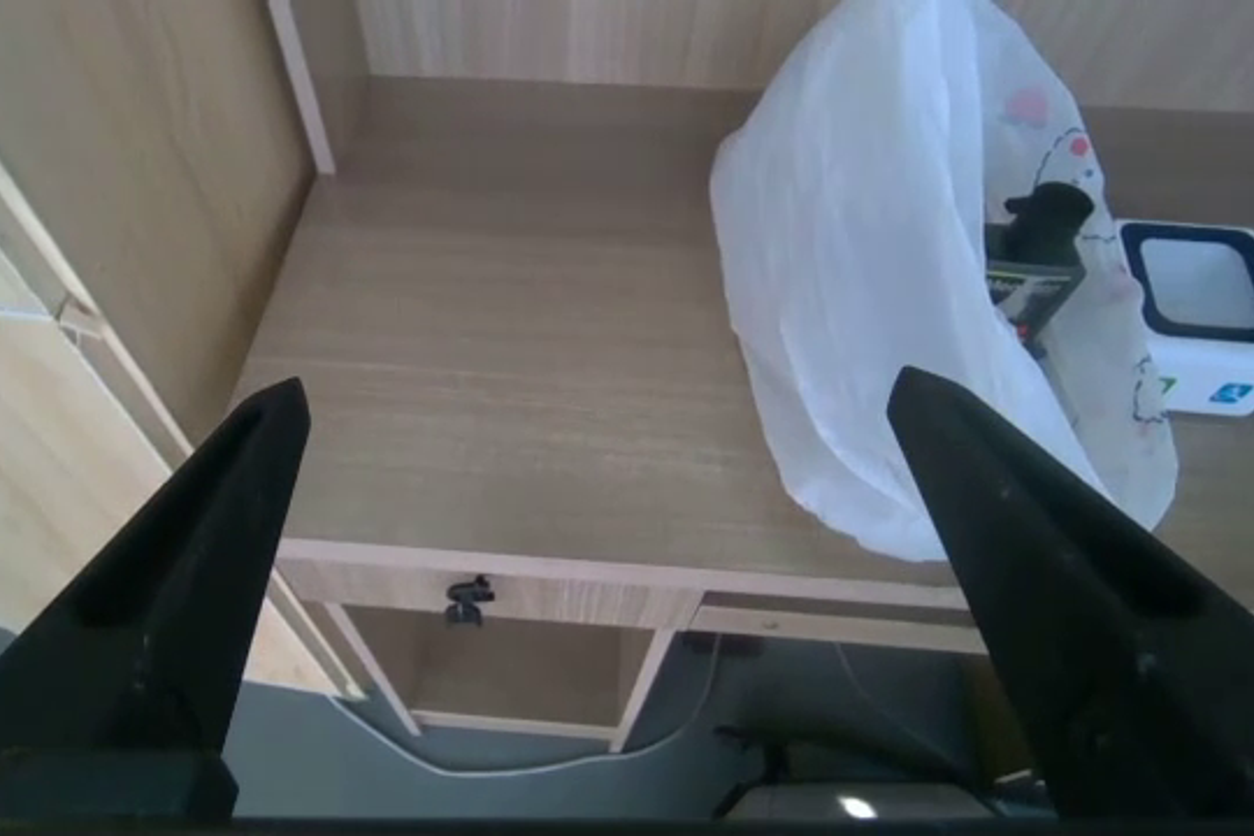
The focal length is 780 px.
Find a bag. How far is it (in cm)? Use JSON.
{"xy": [913, 124], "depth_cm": 36.0}
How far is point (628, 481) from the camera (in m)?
0.468
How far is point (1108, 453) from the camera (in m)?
0.413
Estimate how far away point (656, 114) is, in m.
0.677
